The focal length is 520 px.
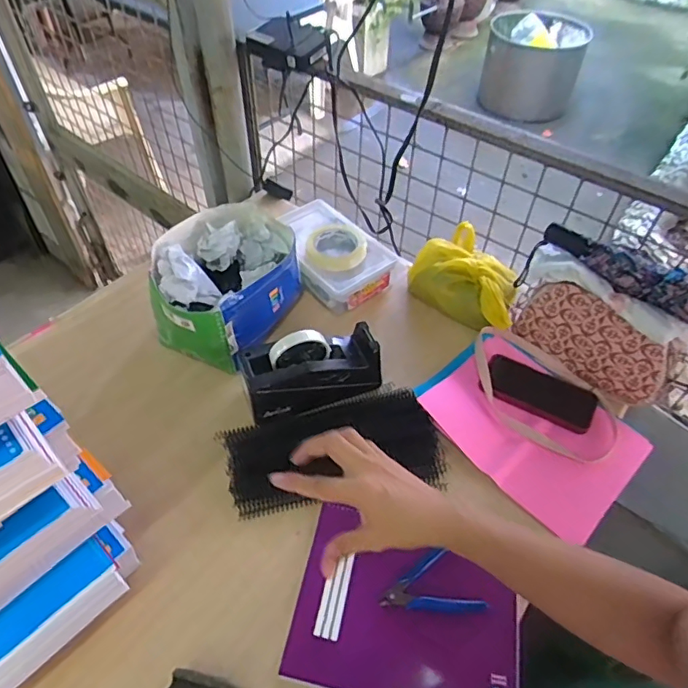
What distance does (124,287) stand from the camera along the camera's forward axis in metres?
0.955

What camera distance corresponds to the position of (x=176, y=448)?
0.764m

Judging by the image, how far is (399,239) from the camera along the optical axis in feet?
3.468

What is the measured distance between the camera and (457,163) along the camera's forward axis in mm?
875

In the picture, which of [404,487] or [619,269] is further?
[619,269]

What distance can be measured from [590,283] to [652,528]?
25.29 inches

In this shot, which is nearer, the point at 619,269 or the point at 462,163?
the point at 619,269

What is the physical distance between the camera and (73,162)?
6.244ft

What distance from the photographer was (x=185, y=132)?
1221 mm

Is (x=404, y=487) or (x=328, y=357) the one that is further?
(x=328, y=357)

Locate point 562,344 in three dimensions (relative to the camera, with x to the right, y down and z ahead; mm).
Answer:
(354, 1, 847)

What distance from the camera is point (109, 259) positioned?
7.546 ft

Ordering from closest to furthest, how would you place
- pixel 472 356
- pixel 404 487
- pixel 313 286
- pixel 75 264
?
pixel 404 487 < pixel 472 356 < pixel 313 286 < pixel 75 264

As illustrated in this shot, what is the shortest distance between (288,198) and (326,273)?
33.9 cm

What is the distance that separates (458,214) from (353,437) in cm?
59.8

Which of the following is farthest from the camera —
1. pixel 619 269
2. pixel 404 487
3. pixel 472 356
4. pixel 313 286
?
pixel 313 286

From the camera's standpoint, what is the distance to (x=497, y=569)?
1.466 feet

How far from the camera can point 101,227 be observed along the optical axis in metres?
2.186

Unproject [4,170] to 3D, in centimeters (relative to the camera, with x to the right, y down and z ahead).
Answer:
(-149.4, -76.2, 230.3)

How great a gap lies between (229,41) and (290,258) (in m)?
0.457

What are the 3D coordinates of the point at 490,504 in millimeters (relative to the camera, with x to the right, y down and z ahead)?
(198, 216, 704)

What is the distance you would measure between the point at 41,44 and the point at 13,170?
0.954m

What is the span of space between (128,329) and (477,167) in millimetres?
644
